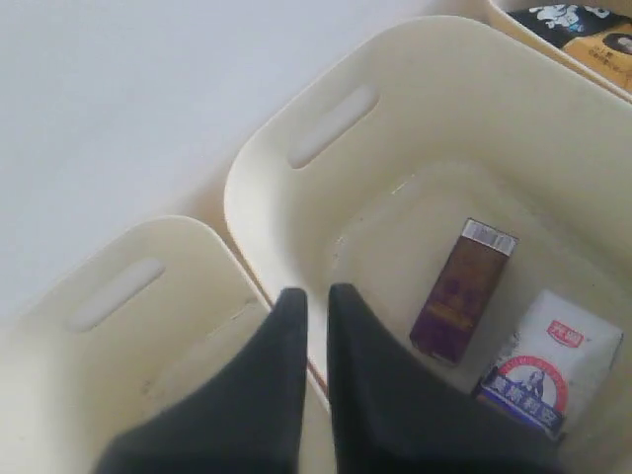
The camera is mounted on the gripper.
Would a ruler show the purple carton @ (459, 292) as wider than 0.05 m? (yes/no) no
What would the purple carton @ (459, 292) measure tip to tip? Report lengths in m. approximately 0.090 m
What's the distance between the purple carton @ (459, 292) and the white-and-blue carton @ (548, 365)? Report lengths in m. approximately 0.066 m
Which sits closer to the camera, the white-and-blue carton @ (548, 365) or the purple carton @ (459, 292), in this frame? the white-and-blue carton
